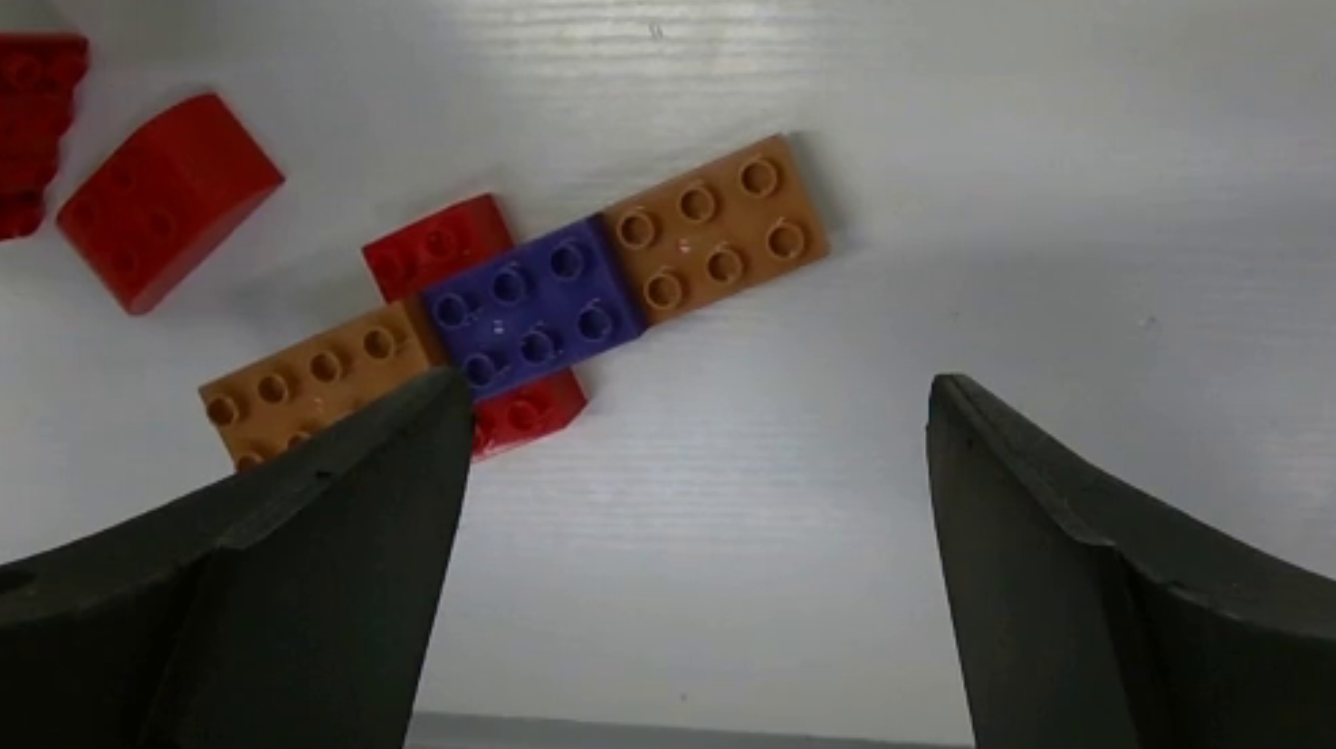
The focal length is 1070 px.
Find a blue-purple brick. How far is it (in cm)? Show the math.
Position in the image: (539, 308)
Opposite edges: (508, 253), (559, 367)
Span in the image = sqrt((559 - 508)**2 + (367 - 253)**2) = 125 px
Real span ~ 3.0 cm
Distance = focal length * real span / span in the image = 1070 * 3.0 / 125 = 25.7 cm
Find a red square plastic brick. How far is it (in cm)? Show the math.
Position in the image: (188, 175)
Opposite edges: (91, 267), (244, 124)
Span in the image = sqrt((244 - 91)**2 + (267 - 124)**2) = 209 px
Real span ~ 5.7 cm
Distance = focal length * real span / span in the image = 1070 * 5.7 / 209 = 29.2 cm
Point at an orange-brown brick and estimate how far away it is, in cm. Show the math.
Position in the image: (731, 226)
Opposite edges: (624, 270), (806, 192)
Span in the image = sqrt((806 - 624)**2 + (270 - 192)**2) = 198 px
Real span ~ 4.8 cm
Distance = focal length * real span / span in the image = 1070 * 4.8 / 198 = 25.9 cm
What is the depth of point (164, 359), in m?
0.310
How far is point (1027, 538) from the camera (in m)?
0.098
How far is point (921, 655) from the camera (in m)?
0.286
